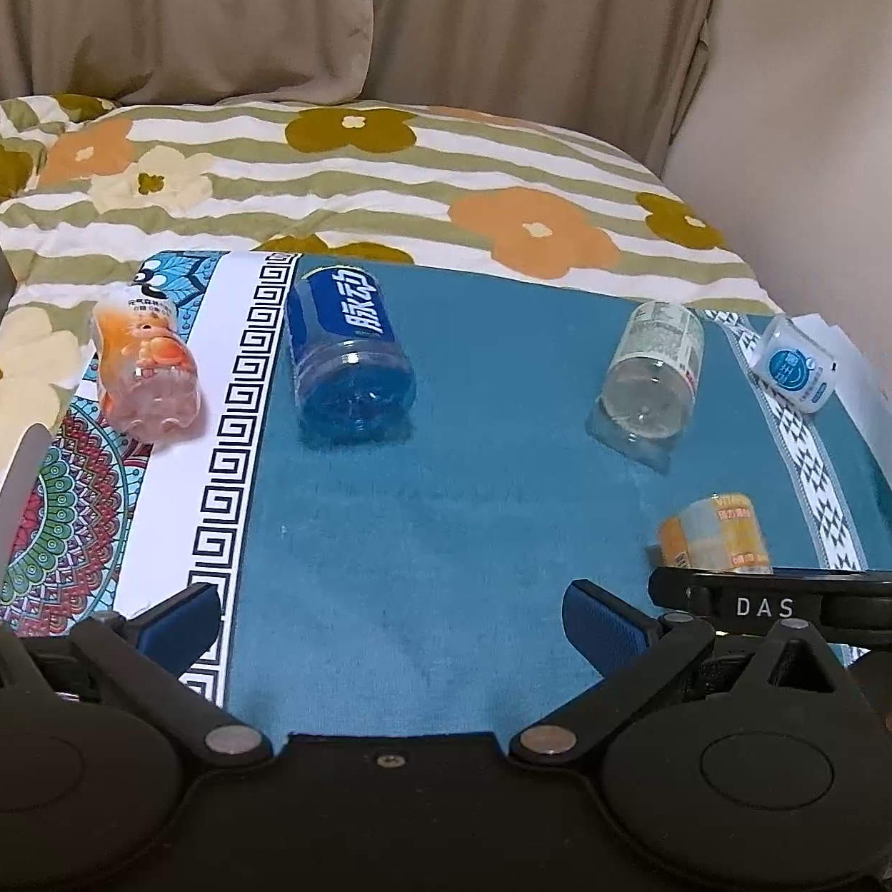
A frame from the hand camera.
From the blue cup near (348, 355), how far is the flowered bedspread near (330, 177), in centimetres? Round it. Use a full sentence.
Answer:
From the blue cup near (348, 355) to the flowered bedspread near (330, 177) it is 70 centimetres.
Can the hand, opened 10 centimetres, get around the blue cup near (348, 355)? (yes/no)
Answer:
Yes
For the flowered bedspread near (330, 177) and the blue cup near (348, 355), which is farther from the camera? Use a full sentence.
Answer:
Seen from the camera, of the flowered bedspread near (330, 177) and the blue cup near (348, 355) the further one is the flowered bedspread.
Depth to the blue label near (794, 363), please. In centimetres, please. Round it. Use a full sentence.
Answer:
The camera is separated from the blue label near (794, 363) by 34 centimetres.
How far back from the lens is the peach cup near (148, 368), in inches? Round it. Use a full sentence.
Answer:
The distance from the camera to the peach cup near (148, 368) is 10 inches.
